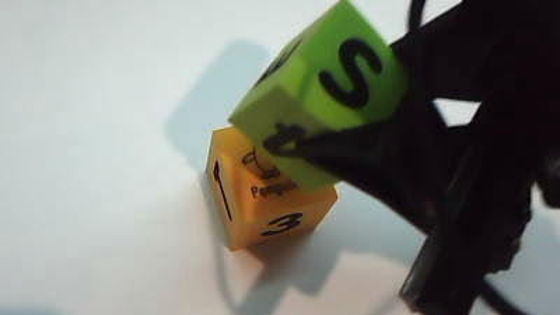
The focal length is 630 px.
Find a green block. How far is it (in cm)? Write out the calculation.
Location: (335, 79)
Endpoints: (271, 155), (383, 39)
Size in the image = √((383 - 271)² + (155 - 39)²) = 161 px
Actual size ≈ 7.0 cm
Depth = focal length · actual size / size in the image = 630 · 7.0 / 161 = 27.4 cm
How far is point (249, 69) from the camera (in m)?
0.39
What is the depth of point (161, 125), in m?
0.37
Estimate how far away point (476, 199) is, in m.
0.18
